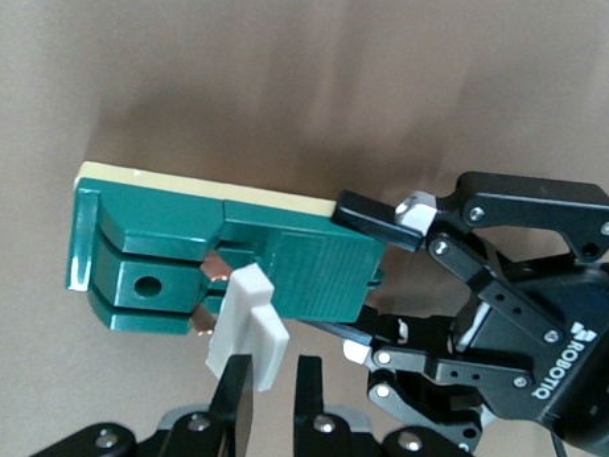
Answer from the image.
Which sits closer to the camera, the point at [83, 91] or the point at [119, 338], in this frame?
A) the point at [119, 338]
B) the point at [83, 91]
B
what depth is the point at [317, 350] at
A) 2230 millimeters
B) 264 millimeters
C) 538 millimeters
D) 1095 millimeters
B
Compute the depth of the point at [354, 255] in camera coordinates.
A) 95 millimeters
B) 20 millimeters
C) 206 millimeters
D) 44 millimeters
C
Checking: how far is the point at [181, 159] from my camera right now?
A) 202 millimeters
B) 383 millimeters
A
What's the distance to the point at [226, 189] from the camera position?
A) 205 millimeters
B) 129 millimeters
A
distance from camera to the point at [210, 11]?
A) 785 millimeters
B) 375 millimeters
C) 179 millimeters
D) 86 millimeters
C
